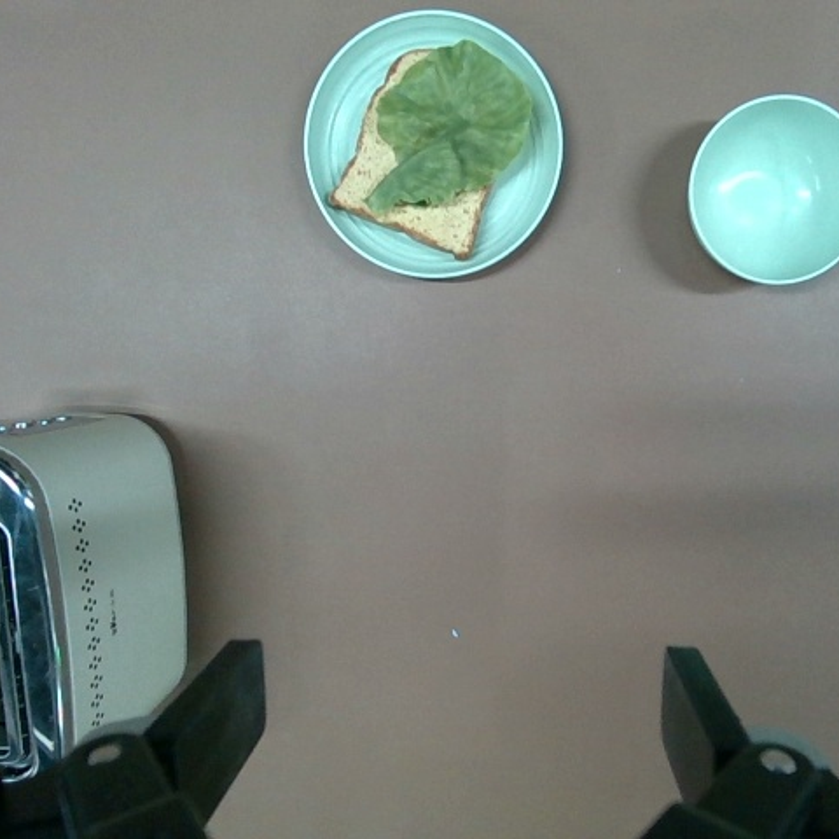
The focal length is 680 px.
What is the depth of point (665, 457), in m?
0.57
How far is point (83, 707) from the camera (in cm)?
42.6
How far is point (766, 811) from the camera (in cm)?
9.5
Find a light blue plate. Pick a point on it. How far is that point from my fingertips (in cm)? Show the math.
Where the fingertips would meet: pixel (464, 683), depth ≈ 16.4 cm
Light blue plate: pixel (523, 193), depth ≈ 53.5 cm
Forward = object depth - fingertip depth = 53.5 - 16.4 = 37.1 cm
Right of the fingertips ≈ 2.3 cm
Down from the fingertips ≈ -24.7 cm
Total distance = √(forward² + right² + down²) = √(37.1² + 2.3² + (-24.7)²) = 44.6 cm
